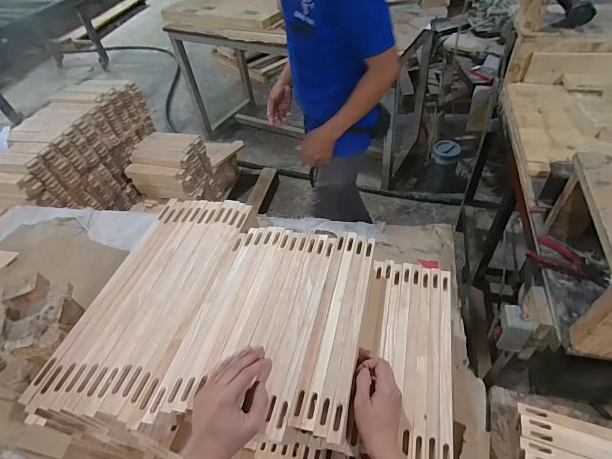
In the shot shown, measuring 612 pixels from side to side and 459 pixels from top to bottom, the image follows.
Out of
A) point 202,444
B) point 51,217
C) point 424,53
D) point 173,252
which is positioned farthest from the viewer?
point 424,53

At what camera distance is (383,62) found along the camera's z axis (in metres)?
0.931

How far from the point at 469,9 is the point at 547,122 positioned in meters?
1.630

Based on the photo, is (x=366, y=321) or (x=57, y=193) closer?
(x=366, y=321)

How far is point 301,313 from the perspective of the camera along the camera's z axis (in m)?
0.608

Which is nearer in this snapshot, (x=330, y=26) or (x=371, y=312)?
(x=371, y=312)

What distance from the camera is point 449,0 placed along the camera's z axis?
225.5 centimetres

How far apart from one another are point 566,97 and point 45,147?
6.761 feet

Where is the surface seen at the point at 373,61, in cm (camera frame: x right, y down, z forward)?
(18.6, -45.6, 94.0)

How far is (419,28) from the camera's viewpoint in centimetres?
191.6

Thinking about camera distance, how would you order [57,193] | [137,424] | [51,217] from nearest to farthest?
[137,424], [51,217], [57,193]

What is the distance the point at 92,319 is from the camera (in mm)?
657

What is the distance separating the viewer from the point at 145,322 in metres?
0.636

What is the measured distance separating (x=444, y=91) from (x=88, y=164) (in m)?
1.967

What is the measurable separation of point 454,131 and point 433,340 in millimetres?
2338

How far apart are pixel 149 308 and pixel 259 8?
2297 millimetres

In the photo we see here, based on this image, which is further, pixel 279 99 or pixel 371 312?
pixel 279 99

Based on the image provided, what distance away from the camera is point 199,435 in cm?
47.7

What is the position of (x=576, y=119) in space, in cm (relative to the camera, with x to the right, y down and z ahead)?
(82.6, -33.6, 102.0)

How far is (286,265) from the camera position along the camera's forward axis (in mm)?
687

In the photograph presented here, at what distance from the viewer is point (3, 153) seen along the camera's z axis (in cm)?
152.0

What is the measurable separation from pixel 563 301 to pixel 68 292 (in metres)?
1.111

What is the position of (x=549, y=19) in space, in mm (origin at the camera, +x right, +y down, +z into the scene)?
(912, -786, 1255)
